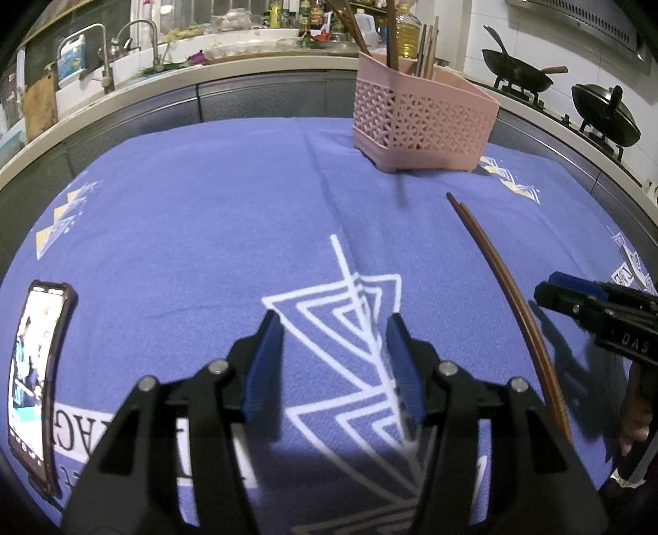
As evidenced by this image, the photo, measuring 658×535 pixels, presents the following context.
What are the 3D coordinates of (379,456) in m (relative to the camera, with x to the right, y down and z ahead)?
(0.020, 0.087, 0.087)

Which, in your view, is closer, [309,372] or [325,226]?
[309,372]

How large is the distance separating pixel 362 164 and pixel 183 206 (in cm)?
17.8

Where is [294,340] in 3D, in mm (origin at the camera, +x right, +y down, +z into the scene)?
(-19, 40, 122)

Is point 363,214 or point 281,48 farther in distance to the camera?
point 281,48

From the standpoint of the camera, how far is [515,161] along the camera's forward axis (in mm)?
387

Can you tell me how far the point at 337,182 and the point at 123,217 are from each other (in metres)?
0.203

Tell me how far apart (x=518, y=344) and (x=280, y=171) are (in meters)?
0.241

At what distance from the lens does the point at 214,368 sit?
7.6 cm

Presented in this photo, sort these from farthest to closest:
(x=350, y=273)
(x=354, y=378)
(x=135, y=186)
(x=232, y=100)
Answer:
(x=232, y=100) > (x=135, y=186) > (x=350, y=273) > (x=354, y=378)

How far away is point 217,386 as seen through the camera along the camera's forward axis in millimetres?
69

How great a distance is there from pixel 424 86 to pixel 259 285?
0.216 metres

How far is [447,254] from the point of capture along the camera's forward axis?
0.173m

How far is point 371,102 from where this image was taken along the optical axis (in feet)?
0.724

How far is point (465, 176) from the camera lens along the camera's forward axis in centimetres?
26.6

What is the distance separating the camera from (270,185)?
8.20 inches

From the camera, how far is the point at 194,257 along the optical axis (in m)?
0.149

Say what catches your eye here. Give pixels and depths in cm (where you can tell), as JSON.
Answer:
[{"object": "phone", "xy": [35, 371]}, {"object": "basket", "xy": [419, 124], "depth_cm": 21.2}, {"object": "sink", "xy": [84, 90]}]
